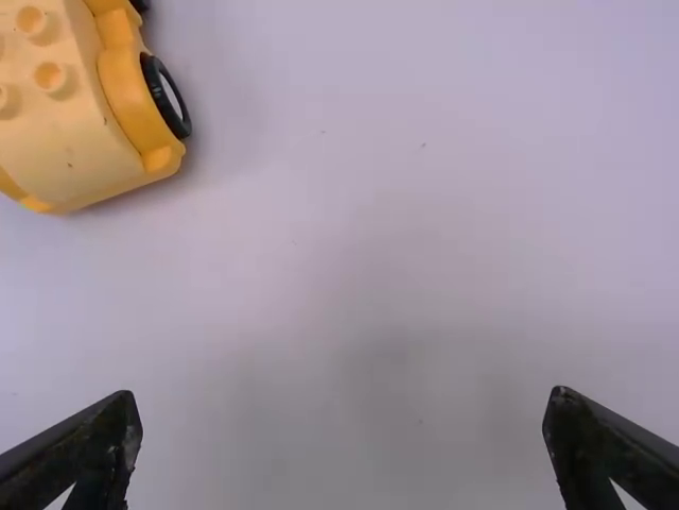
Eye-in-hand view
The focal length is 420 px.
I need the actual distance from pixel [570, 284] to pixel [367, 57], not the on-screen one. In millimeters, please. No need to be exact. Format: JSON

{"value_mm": 109}

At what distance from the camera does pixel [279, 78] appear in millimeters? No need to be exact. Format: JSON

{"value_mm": 151}

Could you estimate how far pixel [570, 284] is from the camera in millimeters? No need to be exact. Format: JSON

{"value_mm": 147}

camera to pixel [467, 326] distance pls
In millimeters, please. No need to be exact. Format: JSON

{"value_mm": 147}

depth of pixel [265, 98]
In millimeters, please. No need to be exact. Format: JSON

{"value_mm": 150}

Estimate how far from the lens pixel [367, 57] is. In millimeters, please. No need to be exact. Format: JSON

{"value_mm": 151}

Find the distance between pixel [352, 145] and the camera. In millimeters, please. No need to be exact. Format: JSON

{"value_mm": 150}

